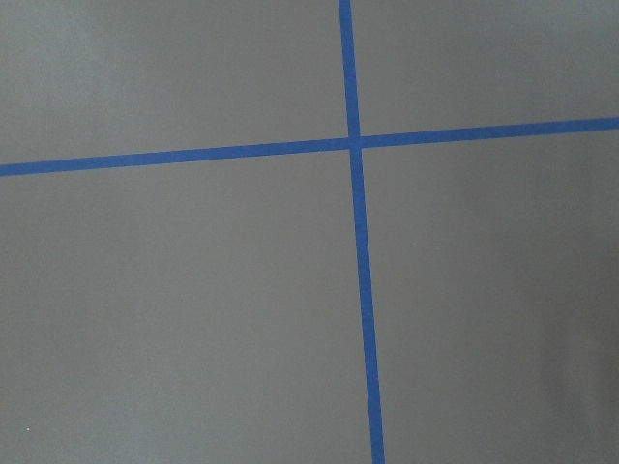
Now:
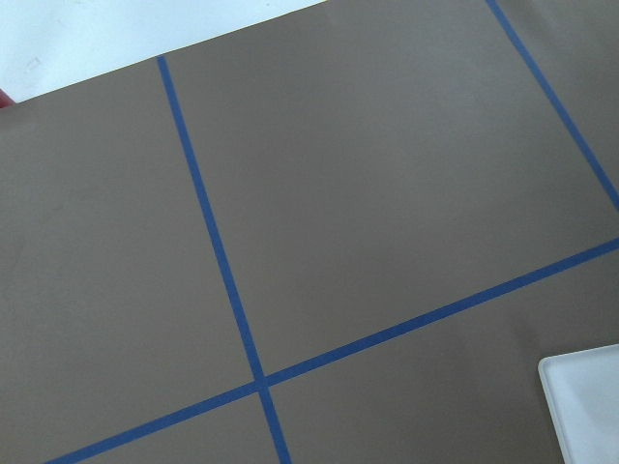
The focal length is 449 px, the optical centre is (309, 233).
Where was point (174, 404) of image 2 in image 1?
[254, 138]
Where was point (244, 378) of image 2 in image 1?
[335, 133]
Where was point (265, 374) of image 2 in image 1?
[361, 134]
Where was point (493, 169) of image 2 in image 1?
out of view
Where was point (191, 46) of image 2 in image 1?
out of view
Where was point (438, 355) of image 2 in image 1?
[557, 170]
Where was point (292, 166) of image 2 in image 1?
out of view
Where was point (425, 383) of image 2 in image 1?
[531, 194]
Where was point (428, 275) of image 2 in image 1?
[579, 79]
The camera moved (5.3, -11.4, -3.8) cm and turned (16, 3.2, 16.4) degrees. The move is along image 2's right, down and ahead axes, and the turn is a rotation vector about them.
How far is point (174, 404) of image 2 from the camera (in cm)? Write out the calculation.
Same point in image 1: (254, 138)
Lens distortion: small
Without the rotation = (254, 138) rotated by (-16, -3.2, -16.4) degrees = (223, 286)
Shift in y = 286 − 404 = -118 px
Pixels from centre = 286 − 233 = 53 px
Depth = (focal length × move down − pixels from centre × move ahead) ÷ shift = (449 × (-11.4) − 53 × (-3.8)) ÷ (-118) = (-5118.6 − (-201.4)) ÷ (-118) = -4917.2 ÷ (-118) = 41.7 cm
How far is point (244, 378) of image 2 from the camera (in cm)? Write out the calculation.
Same point in image 1: (335, 133)
Lens distortion: small
Without the rotation = (335, 133) rotated by (-16, -3.2, -16.4) degrees = (299, 259)
Shift in y = 259 − 378 = -119 px
Pixels from centre = 259 − 233 = 26 px
Depth = (focal length × move down − pixels from centre × move ahead) ÷ shift = (449 × (-11.4) − 26 × (-3.8)) ÷ (-119) = (-5118.6 − (-98.8)) ÷ (-119) = -5019.8 ÷ (-119) = 42.2 cm
